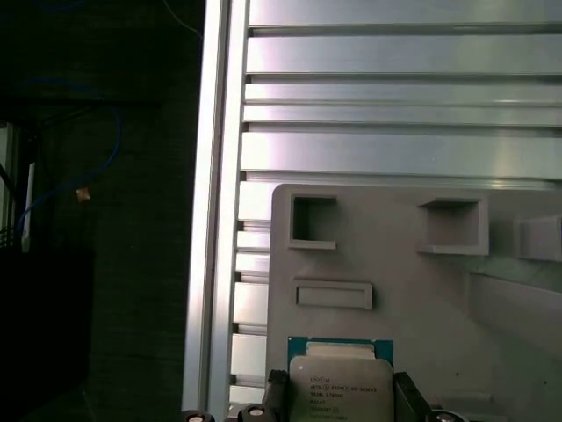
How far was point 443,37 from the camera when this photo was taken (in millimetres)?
265

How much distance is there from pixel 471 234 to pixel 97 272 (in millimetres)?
1136

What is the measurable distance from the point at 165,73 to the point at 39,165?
0.51 meters

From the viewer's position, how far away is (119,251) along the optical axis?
1096 mm

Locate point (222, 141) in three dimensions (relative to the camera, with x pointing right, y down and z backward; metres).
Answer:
(-0.047, -0.060, -0.280)

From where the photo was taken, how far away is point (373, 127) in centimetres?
26.8

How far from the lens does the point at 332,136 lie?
270 mm

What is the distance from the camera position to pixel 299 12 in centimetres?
27.8

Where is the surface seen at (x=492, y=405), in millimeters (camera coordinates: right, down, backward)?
(148, 133, -241)

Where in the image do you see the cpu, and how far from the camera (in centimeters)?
(341,389), 12.4 centimeters

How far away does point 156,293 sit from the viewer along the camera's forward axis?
1079 mm

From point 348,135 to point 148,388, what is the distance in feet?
3.58

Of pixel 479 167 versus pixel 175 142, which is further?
pixel 175 142

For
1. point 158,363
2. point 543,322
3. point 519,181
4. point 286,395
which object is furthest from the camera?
point 158,363

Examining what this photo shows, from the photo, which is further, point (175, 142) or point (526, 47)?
point (175, 142)

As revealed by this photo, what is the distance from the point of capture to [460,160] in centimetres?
25.9

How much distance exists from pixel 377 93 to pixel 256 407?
0.781 ft

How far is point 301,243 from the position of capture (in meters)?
0.22
